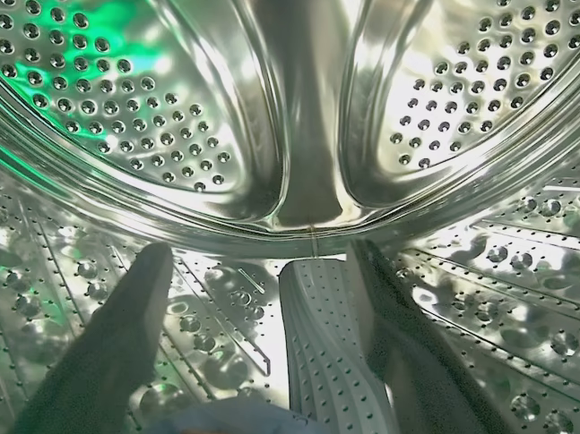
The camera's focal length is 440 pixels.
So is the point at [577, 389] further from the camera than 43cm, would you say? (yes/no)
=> no
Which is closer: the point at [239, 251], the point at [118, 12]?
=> The point at [239, 251] and the point at [118, 12] differ in depth, and the closer of them is the point at [118, 12].
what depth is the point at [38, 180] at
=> The depth of the point at [38, 180] is 32.5cm.
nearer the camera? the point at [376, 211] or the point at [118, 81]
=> The point at [376, 211] and the point at [118, 81] differ in depth, and the closer of them is the point at [118, 81].
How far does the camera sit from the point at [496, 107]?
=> The point at [496, 107] appears at a camera distance of 33.5cm.
